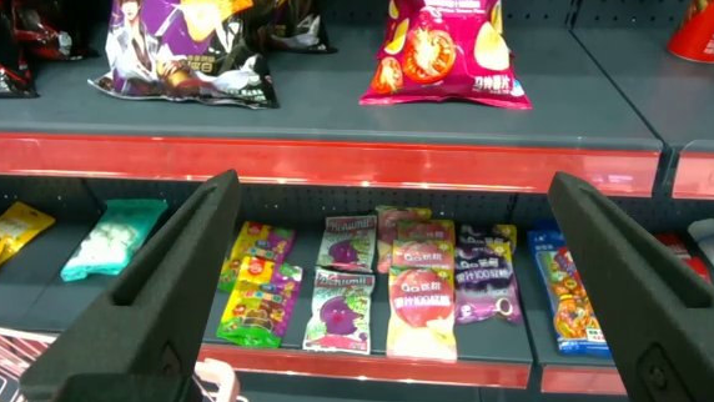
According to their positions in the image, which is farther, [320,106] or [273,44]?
[273,44]

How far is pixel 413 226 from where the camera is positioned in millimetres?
815

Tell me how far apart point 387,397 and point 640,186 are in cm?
57.4

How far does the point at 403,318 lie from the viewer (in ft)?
2.250

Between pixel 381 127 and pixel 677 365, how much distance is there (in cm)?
32.5

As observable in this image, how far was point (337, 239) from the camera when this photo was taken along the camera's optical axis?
0.814 meters

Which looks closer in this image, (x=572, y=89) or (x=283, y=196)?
(x=572, y=89)

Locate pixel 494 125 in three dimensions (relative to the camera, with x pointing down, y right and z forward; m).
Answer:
(-0.072, 0.131, 0.386)

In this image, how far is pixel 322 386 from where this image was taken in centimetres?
75.3

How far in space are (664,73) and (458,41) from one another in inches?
10.79

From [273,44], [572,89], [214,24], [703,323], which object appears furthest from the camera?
[273,44]

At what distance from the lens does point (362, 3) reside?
0.575 metres

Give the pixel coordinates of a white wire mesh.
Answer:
[5, 370]

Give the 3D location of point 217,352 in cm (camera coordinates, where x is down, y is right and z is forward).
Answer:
(25.1, -22.9, 68.2)

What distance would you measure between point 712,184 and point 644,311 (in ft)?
1.258

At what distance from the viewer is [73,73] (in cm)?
50.1

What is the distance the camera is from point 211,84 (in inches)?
15.69

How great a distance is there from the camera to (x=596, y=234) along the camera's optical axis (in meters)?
0.101
